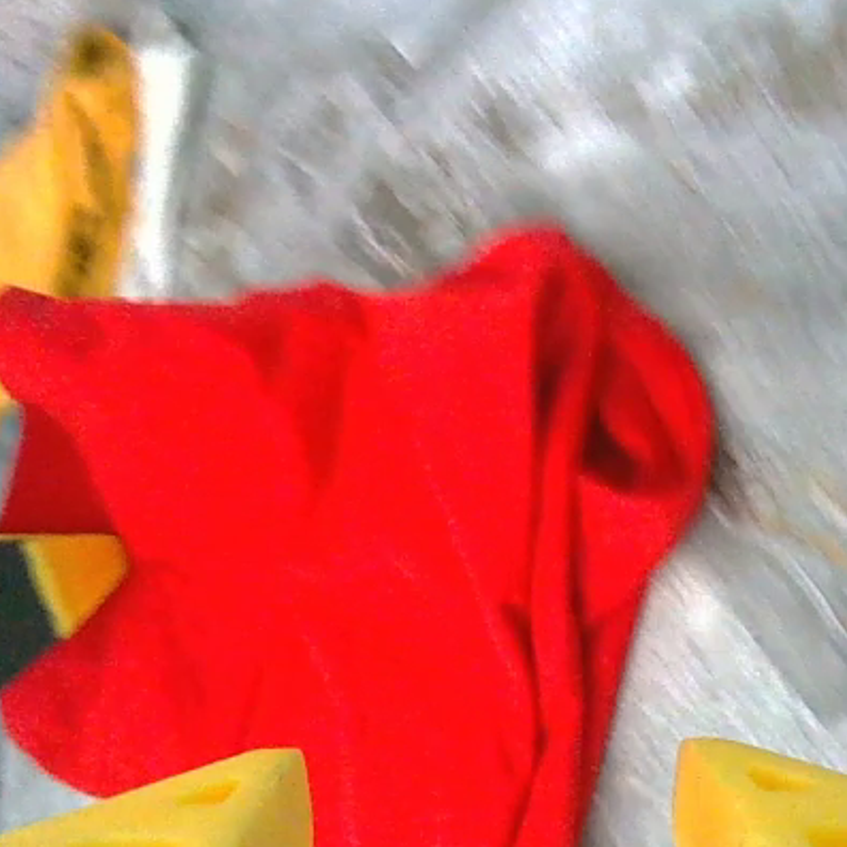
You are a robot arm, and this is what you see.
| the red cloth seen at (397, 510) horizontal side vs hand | left |
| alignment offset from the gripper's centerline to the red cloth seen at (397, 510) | 26 mm to the left, then 47 mm down |
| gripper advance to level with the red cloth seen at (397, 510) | 153 mm |
